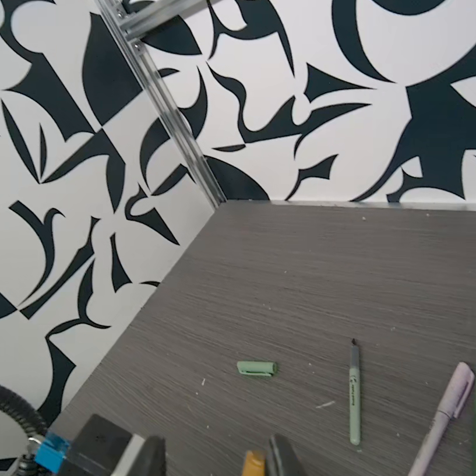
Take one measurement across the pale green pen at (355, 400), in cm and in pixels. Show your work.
True span ≈ 11.7 cm
Opposite edges: (355, 339), (355, 445)
Apparent span = 445 - 339 = 106 px
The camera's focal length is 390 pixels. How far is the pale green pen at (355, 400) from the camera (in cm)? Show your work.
Distance = focal length · true span / apparent span = 390 · 11.7 / 106 = 43.0 cm
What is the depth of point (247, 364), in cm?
54.9
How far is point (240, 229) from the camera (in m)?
0.819
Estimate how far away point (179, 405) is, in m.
0.569
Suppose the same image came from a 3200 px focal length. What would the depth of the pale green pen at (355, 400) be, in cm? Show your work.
Distance = focal length · true span / apparent span = 3200 · 11.7 / 106 = 353.2 cm
